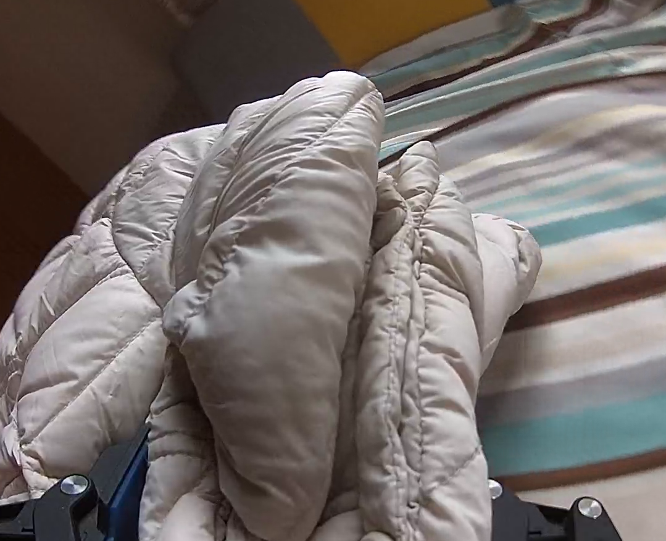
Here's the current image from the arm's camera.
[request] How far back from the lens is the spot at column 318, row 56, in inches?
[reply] about 31.1 inches
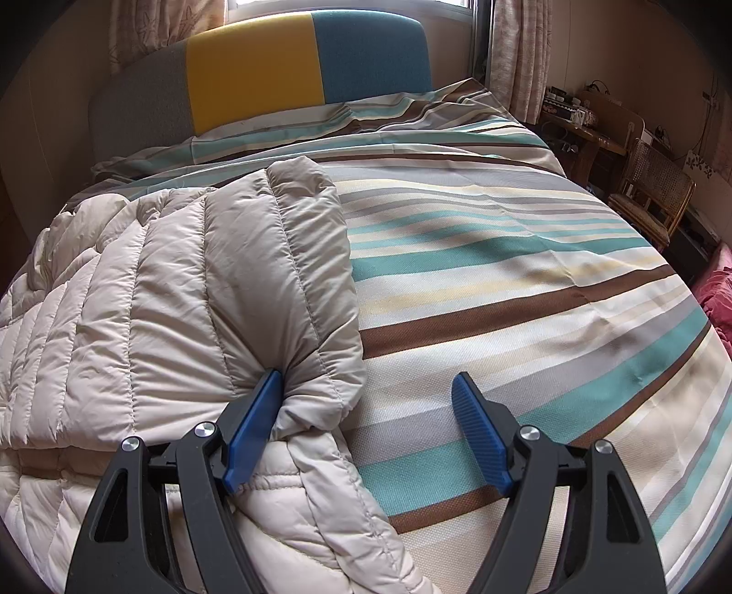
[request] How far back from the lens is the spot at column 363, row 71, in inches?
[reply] about 24.3 inches
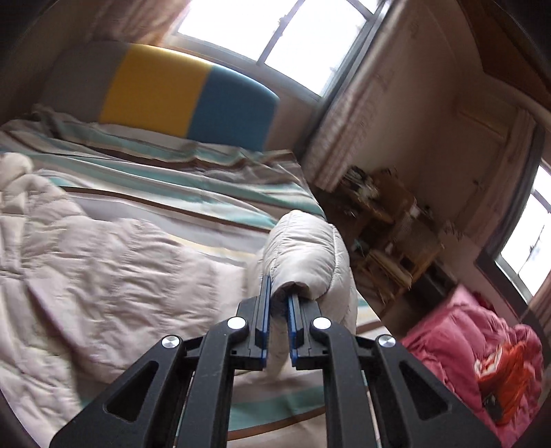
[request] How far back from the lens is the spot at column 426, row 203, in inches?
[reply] about 76.7 inches
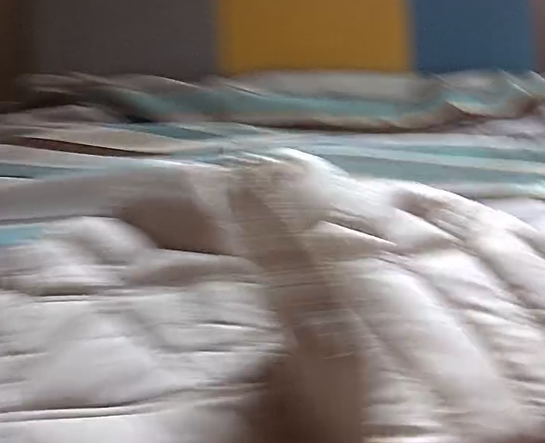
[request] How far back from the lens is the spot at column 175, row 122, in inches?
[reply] about 32.4 inches
